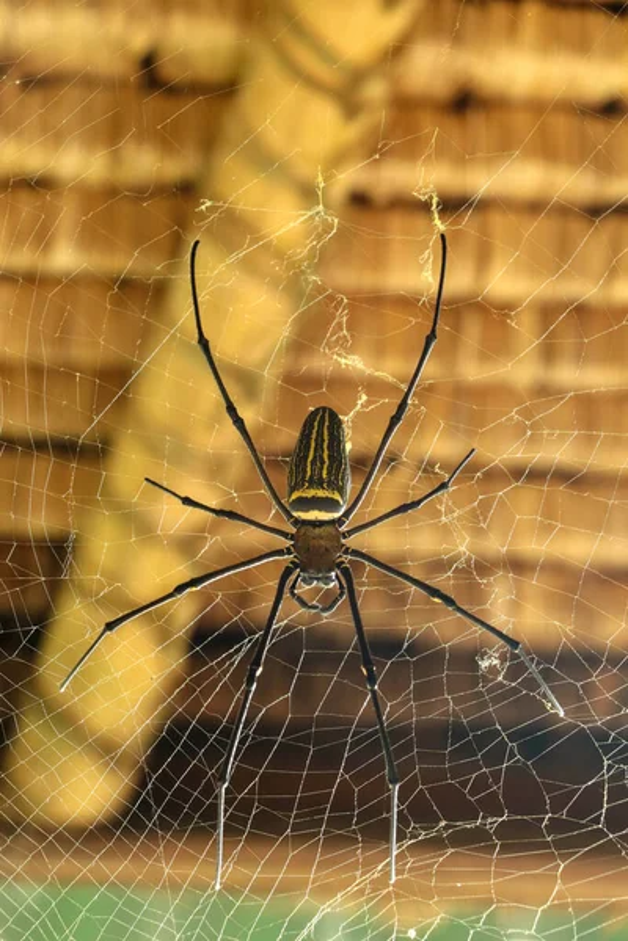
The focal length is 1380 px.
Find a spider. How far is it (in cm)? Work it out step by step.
Location: (316, 548)
Edge pixels: (217, 886), (443, 232)
Size in the image = √((443 - 217)² + (886 - 232)²) = 692 px
Actual size ≈ 15.0 cm
Distance from the camera = focal length × actual size / size in the image = 1380 × 15.0 / 692 = 29.9 cm
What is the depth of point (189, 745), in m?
0.335
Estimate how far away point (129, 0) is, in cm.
30.2
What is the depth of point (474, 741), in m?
0.327
